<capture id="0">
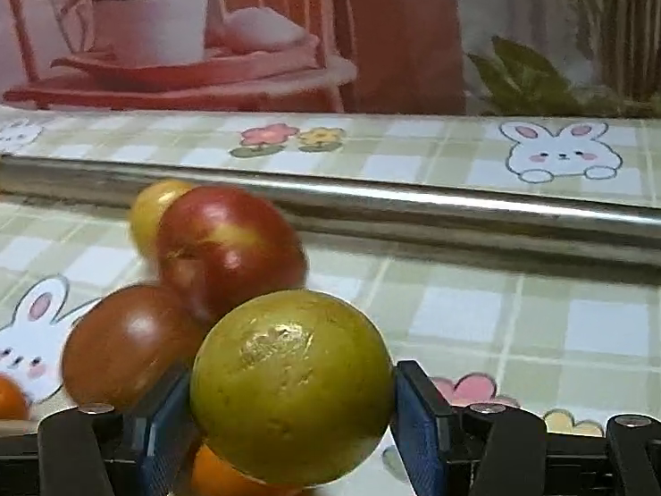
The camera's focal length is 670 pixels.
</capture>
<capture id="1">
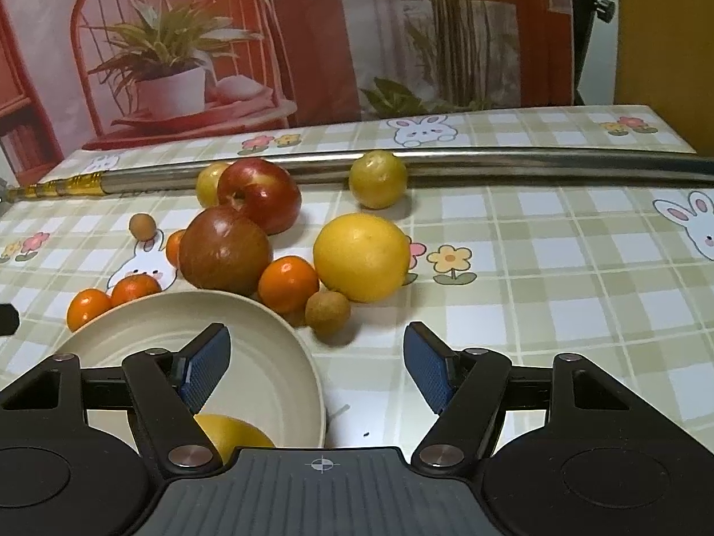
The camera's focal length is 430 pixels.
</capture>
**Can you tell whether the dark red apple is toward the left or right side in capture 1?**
left

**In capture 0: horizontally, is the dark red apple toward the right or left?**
left

